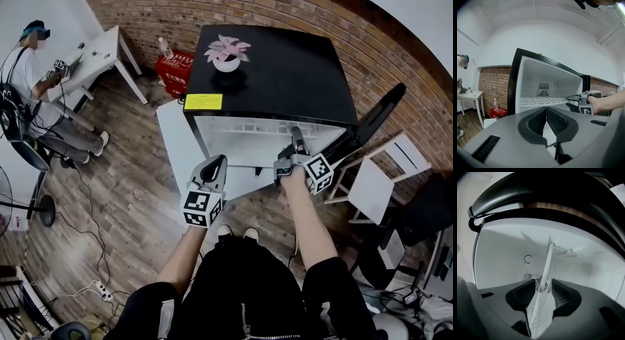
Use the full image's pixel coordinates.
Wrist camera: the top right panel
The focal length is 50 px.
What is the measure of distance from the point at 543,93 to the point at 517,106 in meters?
0.26

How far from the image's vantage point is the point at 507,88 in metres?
0.88

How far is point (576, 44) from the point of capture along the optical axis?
2.374 ft

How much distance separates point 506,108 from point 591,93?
122.5 cm

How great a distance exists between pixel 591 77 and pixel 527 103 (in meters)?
1.26

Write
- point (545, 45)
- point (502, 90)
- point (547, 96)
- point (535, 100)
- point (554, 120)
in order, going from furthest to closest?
point (502, 90), point (545, 45), point (547, 96), point (535, 100), point (554, 120)

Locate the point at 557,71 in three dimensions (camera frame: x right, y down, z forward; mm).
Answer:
(69, -55, 198)

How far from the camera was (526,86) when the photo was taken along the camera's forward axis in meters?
0.33

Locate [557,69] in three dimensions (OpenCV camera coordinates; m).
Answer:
(0.064, -0.058, 0.178)

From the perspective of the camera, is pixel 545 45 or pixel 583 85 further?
pixel 545 45

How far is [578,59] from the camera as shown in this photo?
0.71m

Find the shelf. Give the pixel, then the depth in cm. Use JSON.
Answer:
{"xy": [539, 100], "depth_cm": 25.6}

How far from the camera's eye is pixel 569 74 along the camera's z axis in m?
0.21

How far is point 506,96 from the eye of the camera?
34.03 inches

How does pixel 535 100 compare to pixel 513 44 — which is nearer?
pixel 535 100

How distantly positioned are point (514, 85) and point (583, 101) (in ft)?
0.87

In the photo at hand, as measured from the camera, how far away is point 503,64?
2.601 ft

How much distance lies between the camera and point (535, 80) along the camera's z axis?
35.6cm
